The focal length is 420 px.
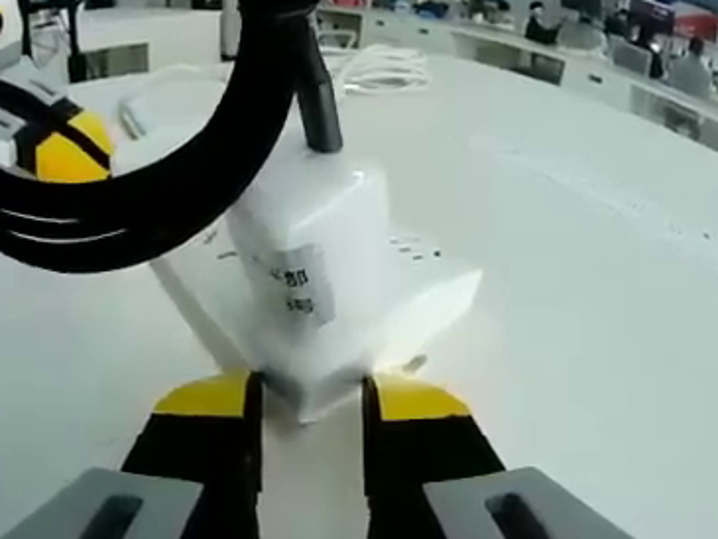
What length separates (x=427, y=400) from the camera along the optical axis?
105 millimetres

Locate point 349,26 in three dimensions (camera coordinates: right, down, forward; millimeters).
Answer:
(-43, -1848, 2805)

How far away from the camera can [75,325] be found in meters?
0.143

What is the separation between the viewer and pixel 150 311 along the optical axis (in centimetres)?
15.6

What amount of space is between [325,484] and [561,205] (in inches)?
9.93

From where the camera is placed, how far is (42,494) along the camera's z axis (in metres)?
0.088

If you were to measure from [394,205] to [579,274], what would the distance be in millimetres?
118

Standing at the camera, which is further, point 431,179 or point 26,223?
point 431,179

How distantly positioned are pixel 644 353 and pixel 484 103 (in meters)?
0.449

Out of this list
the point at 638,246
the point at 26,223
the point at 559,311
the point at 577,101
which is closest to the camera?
the point at 26,223

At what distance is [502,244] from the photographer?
0.227 metres

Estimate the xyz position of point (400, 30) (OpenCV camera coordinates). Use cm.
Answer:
(31.2, -158.0, 245.5)

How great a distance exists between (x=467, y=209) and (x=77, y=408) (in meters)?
0.234

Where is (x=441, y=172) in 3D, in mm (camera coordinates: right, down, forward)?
(63, -71, 302)

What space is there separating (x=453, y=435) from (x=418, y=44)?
2768 mm

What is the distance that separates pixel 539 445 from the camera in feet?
0.414

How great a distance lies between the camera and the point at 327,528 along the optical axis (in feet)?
0.332

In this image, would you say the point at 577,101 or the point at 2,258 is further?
the point at 577,101

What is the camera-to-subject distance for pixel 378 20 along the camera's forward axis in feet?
8.376

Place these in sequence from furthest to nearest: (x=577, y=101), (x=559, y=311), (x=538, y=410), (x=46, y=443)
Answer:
1. (x=577, y=101)
2. (x=559, y=311)
3. (x=538, y=410)
4. (x=46, y=443)

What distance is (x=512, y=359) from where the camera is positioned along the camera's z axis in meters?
0.159

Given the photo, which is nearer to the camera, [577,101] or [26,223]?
[26,223]

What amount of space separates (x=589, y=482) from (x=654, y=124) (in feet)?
2.663
